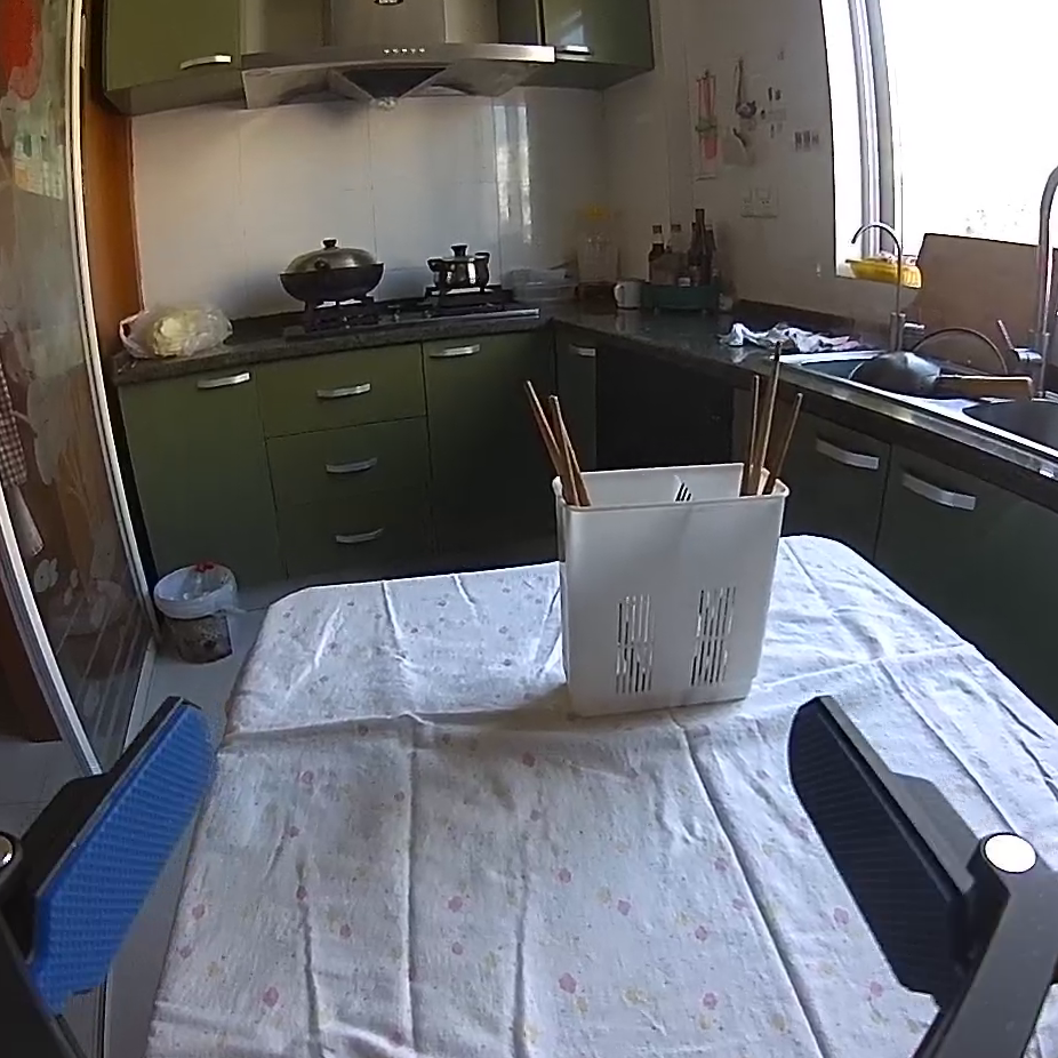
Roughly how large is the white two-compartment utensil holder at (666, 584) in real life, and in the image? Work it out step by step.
True span ≈ 16.3 cm
Edge pixels: (668, 468), (684, 703)
Span in pixels = √((684 − 668)² + (703 − 468)²) = 236 px
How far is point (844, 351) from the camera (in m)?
1.31
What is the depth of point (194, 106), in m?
1.93
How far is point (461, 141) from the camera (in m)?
2.27
